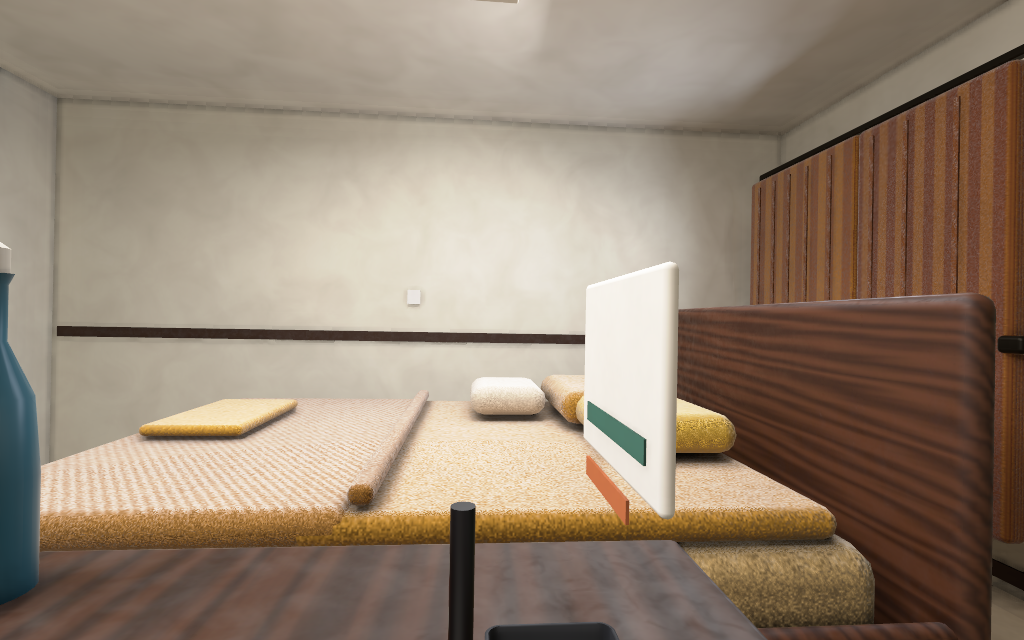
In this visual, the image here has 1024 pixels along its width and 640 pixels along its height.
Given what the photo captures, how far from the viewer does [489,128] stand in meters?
3.657

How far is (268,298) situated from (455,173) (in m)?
1.591

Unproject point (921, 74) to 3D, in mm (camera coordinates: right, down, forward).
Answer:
(2160, -1295, 2647)

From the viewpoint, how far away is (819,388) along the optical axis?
153.4cm

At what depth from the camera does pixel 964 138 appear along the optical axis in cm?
209.1

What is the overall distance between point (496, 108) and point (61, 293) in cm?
321.7

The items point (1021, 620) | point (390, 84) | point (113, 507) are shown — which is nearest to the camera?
point (113, 507)

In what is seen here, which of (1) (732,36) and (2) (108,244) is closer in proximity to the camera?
(1) (732,36)

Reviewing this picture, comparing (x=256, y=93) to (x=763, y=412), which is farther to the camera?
(x=256, y=93)

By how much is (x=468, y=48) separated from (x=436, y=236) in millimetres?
1299

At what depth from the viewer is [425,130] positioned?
361.8 centimetres

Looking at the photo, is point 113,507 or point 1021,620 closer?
point 113,507

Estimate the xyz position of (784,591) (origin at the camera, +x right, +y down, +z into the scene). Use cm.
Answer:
(61.3, 61.1, 112.9)

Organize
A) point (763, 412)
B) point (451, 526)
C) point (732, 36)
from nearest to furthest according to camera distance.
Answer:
1. point (451, 526)
2. point (763, 412)
3. point (732, 36)

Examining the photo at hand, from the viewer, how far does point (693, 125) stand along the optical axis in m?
3.681

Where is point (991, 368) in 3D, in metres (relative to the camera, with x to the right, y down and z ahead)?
(1.029, 0.104, 1.077)

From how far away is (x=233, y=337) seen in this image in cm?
349.1

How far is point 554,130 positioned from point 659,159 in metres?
0.819

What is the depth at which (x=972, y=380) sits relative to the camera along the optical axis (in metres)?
1.083

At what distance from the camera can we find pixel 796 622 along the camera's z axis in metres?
1.131

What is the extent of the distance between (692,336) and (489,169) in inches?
78.63

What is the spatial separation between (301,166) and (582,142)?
2028 millimetres

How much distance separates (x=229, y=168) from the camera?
3504 millimetres
